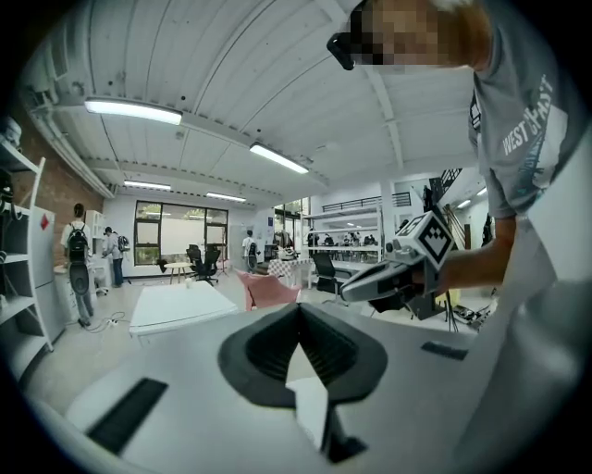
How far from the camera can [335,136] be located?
6.090ft

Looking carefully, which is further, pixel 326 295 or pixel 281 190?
pixel 281 190

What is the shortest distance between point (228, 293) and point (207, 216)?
3.275 m

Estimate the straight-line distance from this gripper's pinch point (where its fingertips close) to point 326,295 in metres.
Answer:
2.852

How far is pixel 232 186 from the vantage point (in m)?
3.459

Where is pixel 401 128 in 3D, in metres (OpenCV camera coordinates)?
(1.560, -1.566, 1.416)

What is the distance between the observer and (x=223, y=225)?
16.608 feet

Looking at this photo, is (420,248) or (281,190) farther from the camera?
(281,190)

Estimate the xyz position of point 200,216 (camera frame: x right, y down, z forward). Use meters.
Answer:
(-3.367, -0.724, 4.459)

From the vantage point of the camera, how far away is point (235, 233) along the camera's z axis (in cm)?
495.8

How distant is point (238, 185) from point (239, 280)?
2658mm

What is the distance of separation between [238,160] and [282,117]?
136.4 cm

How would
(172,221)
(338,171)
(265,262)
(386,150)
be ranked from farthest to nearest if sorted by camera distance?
(265,262) → (172,221) → (338,171) → (386,150)

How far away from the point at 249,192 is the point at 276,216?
5.977 ft

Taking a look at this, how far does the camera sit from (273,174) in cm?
317.5

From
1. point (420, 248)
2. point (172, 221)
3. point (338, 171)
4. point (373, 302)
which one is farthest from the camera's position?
point (172, 221)

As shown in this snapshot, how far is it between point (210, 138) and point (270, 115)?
1.030 metres

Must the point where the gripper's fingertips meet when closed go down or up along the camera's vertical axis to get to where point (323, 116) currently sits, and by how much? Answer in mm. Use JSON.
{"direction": "up", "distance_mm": 1619}

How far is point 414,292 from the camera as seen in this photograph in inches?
6.11

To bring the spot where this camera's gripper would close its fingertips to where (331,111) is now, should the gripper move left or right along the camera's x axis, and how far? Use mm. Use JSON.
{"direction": "right", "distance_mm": 465}

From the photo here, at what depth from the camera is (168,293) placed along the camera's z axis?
2.609 feet

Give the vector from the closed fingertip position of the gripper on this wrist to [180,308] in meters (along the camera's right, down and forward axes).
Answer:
(-0.656, 0.363, 0.508)

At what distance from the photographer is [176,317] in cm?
52.9

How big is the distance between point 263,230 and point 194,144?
4244 millimetres

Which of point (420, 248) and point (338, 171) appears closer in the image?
point (420, 248)

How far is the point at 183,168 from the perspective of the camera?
2.370 meters

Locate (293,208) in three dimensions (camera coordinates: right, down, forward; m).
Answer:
(-0.015, -1.095, 5.484)
